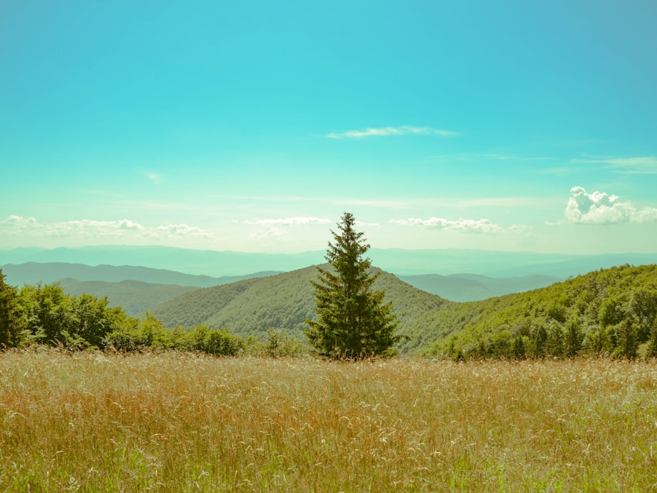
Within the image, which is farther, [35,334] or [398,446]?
[35,334]

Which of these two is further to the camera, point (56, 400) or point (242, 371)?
point (242, 371)

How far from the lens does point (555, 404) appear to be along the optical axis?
550 centimetres

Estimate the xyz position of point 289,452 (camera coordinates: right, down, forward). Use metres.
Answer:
(-0.39, 2.09, 4.22)

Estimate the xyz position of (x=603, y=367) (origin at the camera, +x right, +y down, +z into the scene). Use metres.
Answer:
(5.39, 2.37, 7.90)

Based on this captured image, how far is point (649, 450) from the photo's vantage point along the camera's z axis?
3904 mm

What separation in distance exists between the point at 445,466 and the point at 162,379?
17.4 ft

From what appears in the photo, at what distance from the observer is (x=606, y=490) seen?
3.40m

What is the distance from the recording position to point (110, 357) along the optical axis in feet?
34.6

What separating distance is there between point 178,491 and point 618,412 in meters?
5.24

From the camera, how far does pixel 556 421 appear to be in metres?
4.93

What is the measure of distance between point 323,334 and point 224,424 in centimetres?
2644

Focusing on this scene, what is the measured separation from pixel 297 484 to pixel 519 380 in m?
4.87

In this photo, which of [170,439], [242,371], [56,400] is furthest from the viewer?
[242,371]

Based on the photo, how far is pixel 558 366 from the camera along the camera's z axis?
8483 millimetres

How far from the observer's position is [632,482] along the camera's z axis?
11.4 feet

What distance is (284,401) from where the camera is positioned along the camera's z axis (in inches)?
226

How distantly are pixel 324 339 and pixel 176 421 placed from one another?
26.3 metres

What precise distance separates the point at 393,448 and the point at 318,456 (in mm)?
748

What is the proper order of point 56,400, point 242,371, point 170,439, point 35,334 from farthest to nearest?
1. point 35,334
2. point 242,371
3. point 56,400
4. point 170,439

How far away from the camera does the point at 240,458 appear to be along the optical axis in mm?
4138

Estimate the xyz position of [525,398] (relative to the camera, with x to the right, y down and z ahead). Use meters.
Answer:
(2.82, 2.18, 5.81)

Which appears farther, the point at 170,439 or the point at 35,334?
the point at 35,334
